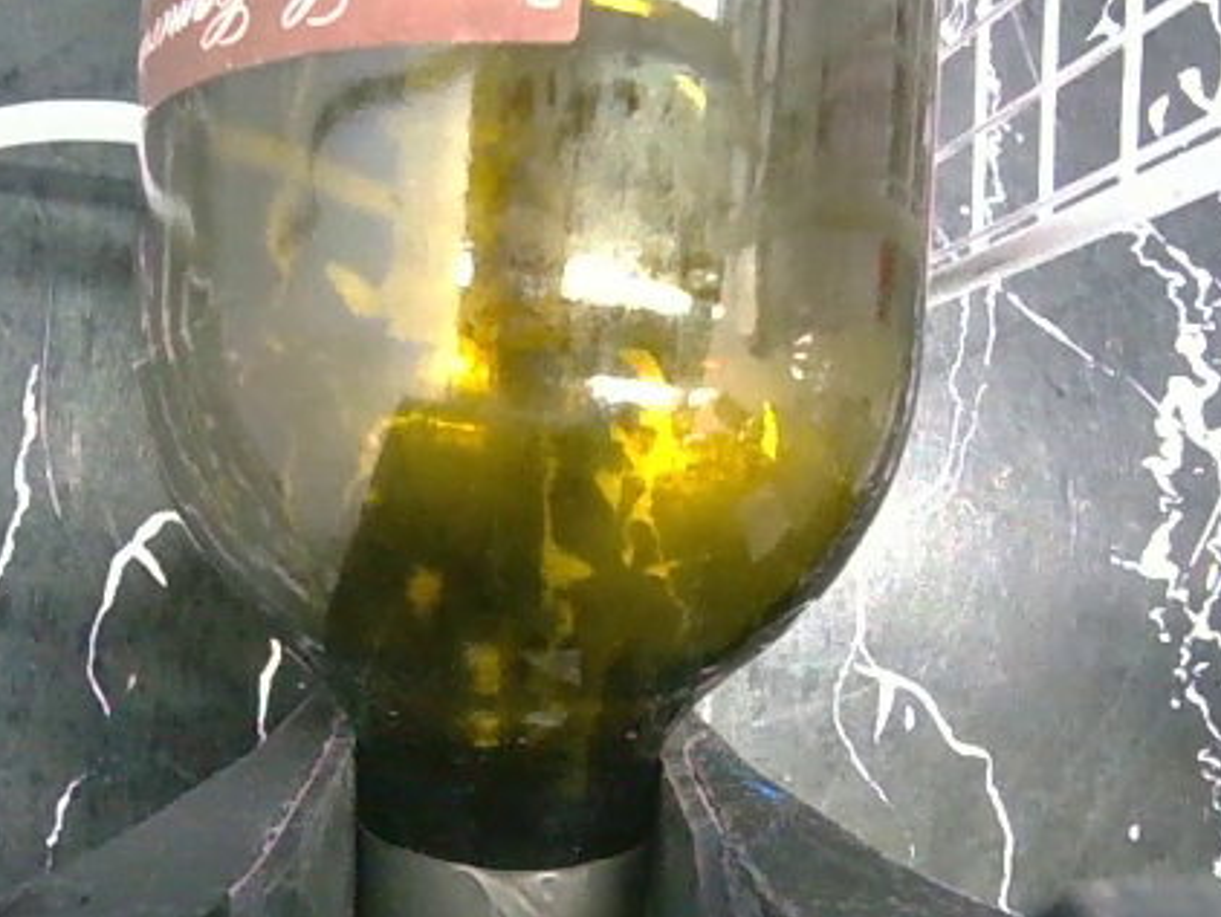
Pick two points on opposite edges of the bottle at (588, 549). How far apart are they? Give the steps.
Real span: about 5.6 cm
Edges: (209, 549), (849, 549)
Span in the image = 849 - 209 = 640 px
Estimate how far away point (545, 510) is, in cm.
8.5
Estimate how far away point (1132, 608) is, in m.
0.18
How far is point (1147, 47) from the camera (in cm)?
18.1
